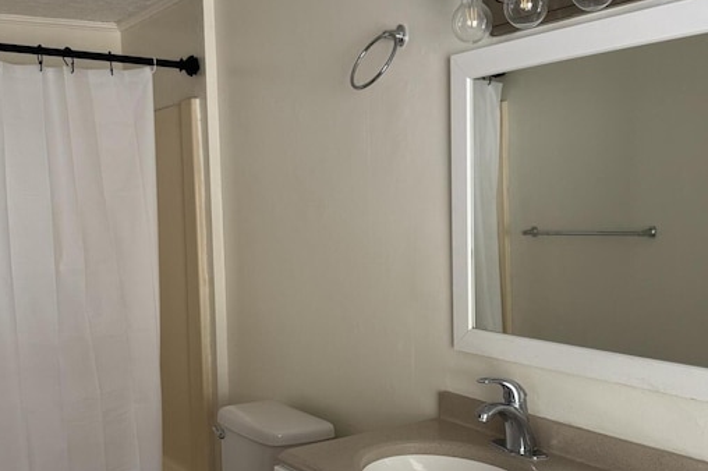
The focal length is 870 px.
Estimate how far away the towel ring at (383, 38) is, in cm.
210.2
